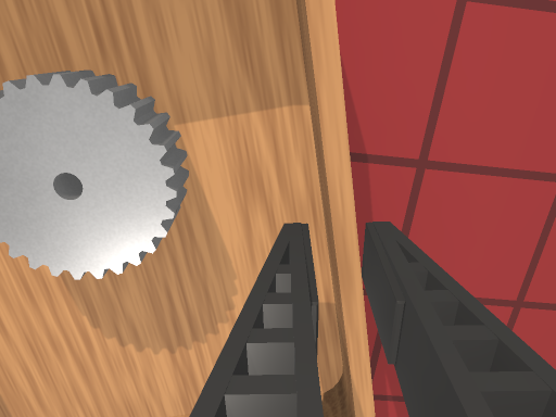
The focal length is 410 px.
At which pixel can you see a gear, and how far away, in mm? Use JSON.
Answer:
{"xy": [100, 159], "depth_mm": 93}

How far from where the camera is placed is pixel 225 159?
11.2 cm

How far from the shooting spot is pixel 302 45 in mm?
100

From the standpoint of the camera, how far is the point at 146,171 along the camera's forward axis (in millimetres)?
94

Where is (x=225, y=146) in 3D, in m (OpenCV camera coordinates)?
(-0.014, -0.017, 0.110)

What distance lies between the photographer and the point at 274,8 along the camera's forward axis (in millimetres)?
99

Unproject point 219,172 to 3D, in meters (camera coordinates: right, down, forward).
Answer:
(-0.016, -0.010, 0.113)

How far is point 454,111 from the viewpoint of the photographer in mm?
112

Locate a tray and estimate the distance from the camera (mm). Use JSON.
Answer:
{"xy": [224, 214], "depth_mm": 117}

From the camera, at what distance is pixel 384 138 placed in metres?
0.114

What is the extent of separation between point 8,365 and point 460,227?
0.493 ft

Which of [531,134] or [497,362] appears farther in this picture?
[531,134]

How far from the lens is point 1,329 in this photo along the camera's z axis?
129 millimetres

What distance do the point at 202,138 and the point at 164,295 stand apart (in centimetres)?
5.1

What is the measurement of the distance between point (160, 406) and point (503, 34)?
15.4cm

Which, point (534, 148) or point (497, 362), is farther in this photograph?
point (534, 148)

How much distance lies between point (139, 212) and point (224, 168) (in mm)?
26

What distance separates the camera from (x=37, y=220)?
98mm
